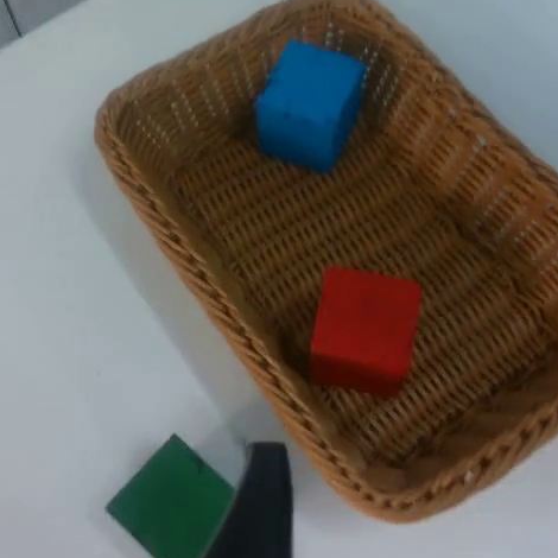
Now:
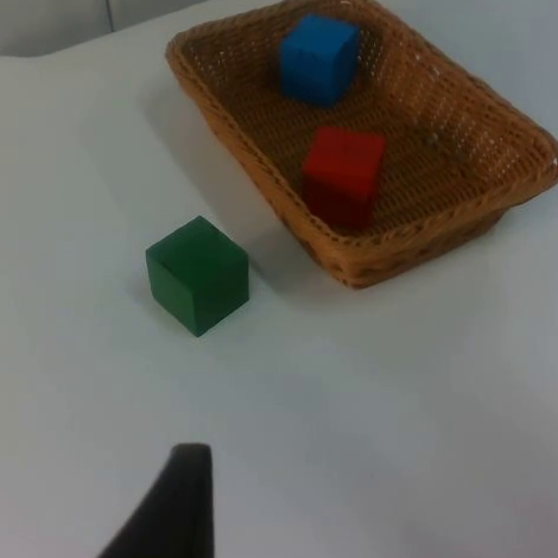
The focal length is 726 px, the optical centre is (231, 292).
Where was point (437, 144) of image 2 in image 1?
[478, 235]
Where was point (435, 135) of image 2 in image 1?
[475, 222]
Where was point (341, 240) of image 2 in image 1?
[378, 499]
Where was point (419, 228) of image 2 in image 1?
[485, 464]
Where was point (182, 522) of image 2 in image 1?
on the gripper
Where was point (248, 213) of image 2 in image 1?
[233, 361]
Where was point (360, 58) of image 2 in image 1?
[364, 89]
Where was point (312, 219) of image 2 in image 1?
[333, 455]
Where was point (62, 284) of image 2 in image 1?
out of view
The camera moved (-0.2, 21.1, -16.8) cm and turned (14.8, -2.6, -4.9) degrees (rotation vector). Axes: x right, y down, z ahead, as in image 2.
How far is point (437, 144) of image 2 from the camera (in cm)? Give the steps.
Same point in image 1: (478, 235)
Lens distortion: small
With the camera's turn undone = (478, 235) rotated by (-14.8, 2.6, 4.9) degrees = (516, 448)
Parallax in y = 448 - 144 = 304 px
Pixels from centre = 448 - 292 = 156 px
Depth = (focal length × move down - pixels from centre × move ahead) / parallax = (726 × 21.1 - 156 × (-16.8)) / 304 = (15318.6 - (-2620.8)) / 304 = 17939.4 / 304 = 59.0 cm
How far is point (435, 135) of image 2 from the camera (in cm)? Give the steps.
Same point in image 1: (475, 222)
Lens distortion: small
With the camera's turn undone = (475, 222) rotated by (-14.8, 2.6, 4.9) degrees = (513, 434)
Parallax in y = 434 - 135 = 299 px
Pixels from centre = 434 - 292 = 142 px
Depth = (focal length × move down - pixels from centre × move ahead) / parallax = (726 × 21.1 - 142 × (-16.8)) / 299 = (15318.6 - (-2385.6)) / 299 = 17704.2 / 299 = 59.2 cm
